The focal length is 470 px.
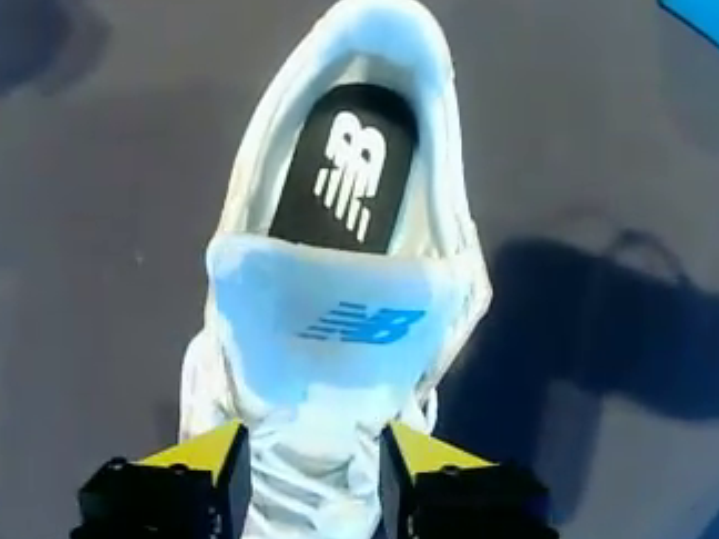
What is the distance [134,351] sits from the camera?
9.11 inches

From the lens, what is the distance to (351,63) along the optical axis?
178mm

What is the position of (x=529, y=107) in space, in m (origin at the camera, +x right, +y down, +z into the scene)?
(0.115, -0.107, 0.285)

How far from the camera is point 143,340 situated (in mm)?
233

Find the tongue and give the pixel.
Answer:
(347,320)

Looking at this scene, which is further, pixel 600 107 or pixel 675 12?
pixel 675 12

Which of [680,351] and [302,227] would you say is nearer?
[302,227]

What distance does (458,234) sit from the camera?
173 mm

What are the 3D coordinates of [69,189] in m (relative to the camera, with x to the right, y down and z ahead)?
(-0.169, -0.046, 0.234)

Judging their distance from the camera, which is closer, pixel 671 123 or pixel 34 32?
pixel 34 32

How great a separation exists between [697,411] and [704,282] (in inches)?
3.98

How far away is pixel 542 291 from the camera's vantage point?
0.273 meters

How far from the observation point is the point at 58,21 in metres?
0.241

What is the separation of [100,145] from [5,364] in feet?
0.481

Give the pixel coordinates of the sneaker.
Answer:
[331,371]

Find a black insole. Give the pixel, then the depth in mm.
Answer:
(347, 167), 212 mm

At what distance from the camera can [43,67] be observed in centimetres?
23.7

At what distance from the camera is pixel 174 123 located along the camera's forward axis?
248 mm

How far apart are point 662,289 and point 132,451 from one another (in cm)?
36.3

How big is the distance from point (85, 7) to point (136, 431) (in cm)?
28.1
